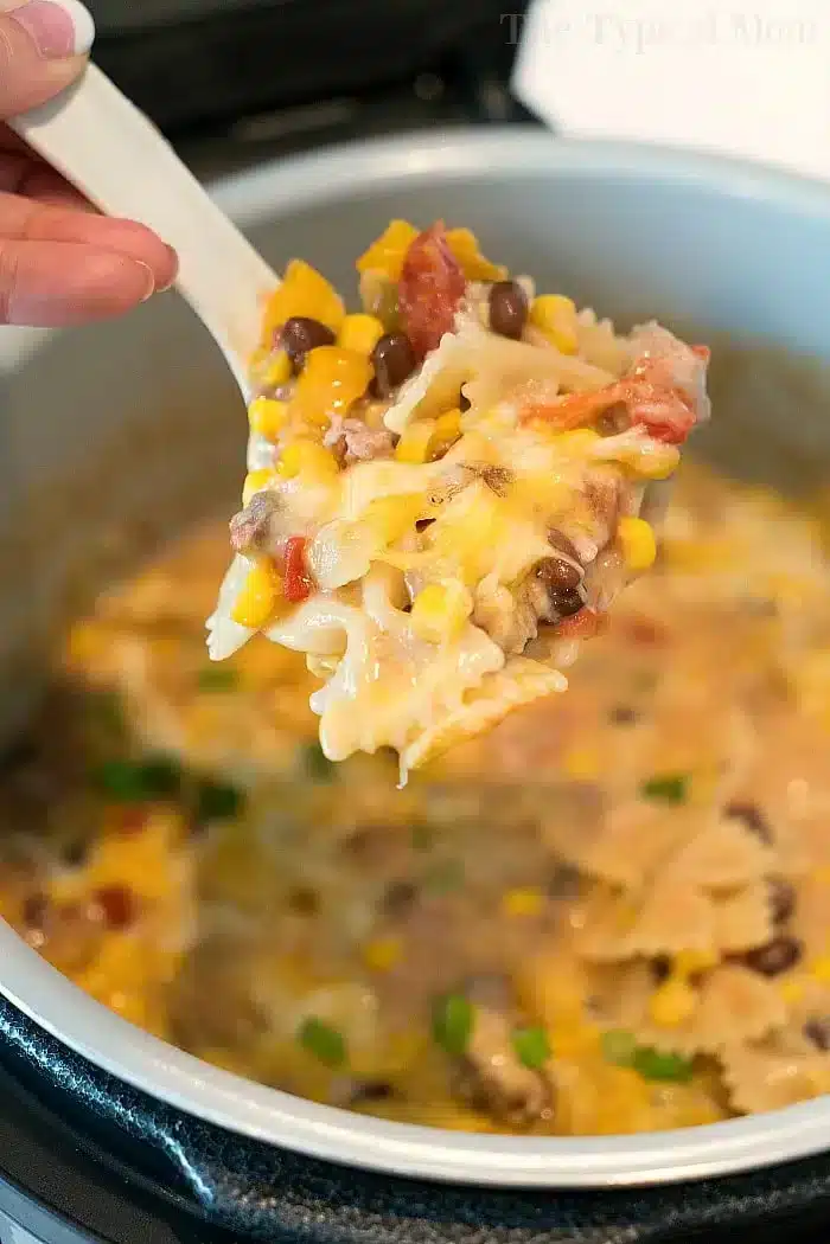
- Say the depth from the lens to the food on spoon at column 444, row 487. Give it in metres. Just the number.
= 0.317
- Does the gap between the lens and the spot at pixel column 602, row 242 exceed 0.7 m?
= no
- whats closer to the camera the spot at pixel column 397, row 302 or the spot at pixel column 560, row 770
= spot at pixel column 397, row 302
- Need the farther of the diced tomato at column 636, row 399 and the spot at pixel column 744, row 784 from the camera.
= spot at pixel column 744, row 784
